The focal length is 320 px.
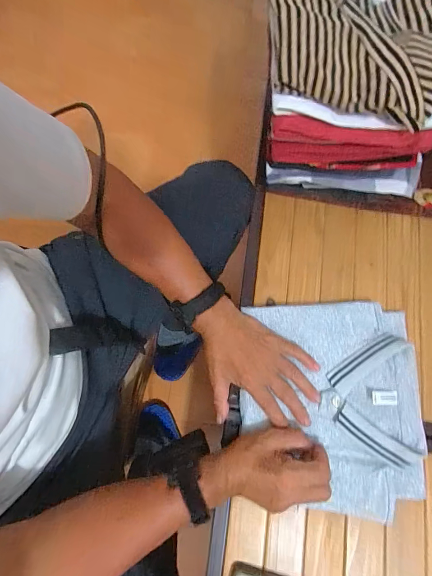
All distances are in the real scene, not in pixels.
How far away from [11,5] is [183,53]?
799 millimetres

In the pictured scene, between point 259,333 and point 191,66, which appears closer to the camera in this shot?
point 259,333

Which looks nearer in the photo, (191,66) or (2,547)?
(2,547)

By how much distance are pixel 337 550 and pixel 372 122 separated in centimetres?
53.6

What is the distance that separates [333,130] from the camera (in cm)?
38.7

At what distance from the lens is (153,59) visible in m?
1.451

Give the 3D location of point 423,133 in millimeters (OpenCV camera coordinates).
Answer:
(249, -182, 373)

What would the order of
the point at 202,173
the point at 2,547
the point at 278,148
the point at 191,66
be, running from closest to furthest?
the point at 2,547 → the point at 278,148 → the point at 202,173 → the point at 191,66

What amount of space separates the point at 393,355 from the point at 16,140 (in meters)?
0.489

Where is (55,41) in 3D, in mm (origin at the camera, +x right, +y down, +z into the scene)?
(-727, -1128, 1556)

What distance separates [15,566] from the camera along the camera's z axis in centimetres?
26.6

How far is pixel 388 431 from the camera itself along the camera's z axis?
15.47 inches

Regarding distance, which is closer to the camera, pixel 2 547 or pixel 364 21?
pixel 2 547

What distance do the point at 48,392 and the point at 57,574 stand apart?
0.540 feet

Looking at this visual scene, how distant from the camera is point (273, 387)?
1.341 feet

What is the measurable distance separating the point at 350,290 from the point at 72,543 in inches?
18.34

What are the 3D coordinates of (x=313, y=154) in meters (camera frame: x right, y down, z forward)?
(0.139, -0.184, 0.445)

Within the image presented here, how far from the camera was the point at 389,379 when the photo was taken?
0.414 metres

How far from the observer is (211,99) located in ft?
4.774

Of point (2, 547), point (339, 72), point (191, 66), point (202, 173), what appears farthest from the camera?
point (191, 66)

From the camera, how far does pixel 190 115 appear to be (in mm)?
1567

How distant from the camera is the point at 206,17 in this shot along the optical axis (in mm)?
1259

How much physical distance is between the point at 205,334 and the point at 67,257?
0.796ft
